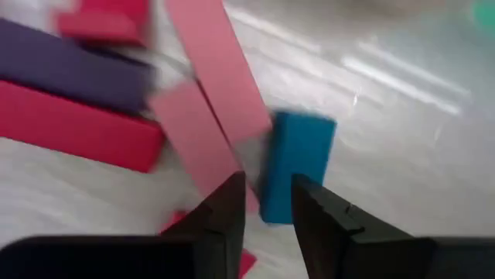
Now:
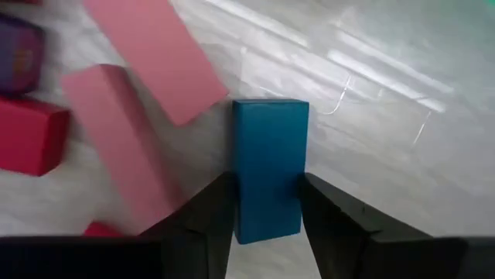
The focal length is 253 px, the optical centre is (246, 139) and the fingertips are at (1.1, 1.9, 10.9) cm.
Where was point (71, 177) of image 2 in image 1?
[162, 174]
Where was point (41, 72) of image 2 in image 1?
[147, 96]
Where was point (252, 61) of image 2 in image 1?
[291, 77]
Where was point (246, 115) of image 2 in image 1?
[289, 124]
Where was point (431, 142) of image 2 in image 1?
[447, 142]
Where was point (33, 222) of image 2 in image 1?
[133, 207]
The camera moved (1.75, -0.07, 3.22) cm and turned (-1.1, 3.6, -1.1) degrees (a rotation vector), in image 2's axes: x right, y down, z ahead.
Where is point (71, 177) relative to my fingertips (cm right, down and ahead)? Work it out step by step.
Same point in image 1: (162, 174)
Lens distortion: small
Corrected for the turn = (162, 174) rotated by (1.1, -3.6, 1.1) degrees = (144, 168)
Shift in x = 144 − 71 = 73 px
Pixels from centre = 144 − 246 = -102 px
Depth = (focal length × move right − pixels from centre × move ahead) ÷ shift = (253 × 1.75 − (-102) × 3.22) ÷ 73 = (442.75 − (-328.44)) ÷ 73 = 771.19 ÷ 73 = 10.6 cm
Right of the camera = (x − centre x) × depth ÷ focal length = (71 − 246) × 10.6 ÷ 253 = -7.3 cm
Down from the camera = (y − centre y) × depth ÷ focal length = (177 − 139) × 10.6 ÷ 253 = 1.6 cm
From the fingertips = (right, down, depth) − fingertips = (-7.3, 1.6, 10.6) − (1.1, 1.9, 10.9) = (-8.4, -0.3, -0.3) cm
Is that point where the fingertips would close? no
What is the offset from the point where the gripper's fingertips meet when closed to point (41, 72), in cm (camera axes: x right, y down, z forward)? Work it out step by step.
Same point in image 1: (147, 96)
Lens distortion: small
Corrected for the turn = (147, 96) rotated by (1.1, -3.6, 1.1) degrees = (129, 88)
Shift in x = 129 − 41 = 88 px
Pixels from centre = 129 − 246 = -117 px
Depth = (focal length × move right − pixels from centre × move ahead) ÷ shift = (253 × 1.75 − (-117) × 3.22) ÷ 88 = (442.75 − (-376.74)) ÷ 88 = 819.49 ÷ 88 = 9.3 cm
Right of the camera ≈ -7.7 cm
Down from the camera ≈ -2.5 cm
From the fingertips = (right, down, depth) − fingertips = (-7.7, -2.5, 9.3) − (1.1, 1.9, 10.9) = (-8.8, -4.4, -1.6) cm
Is that point where the fingertips would close? no
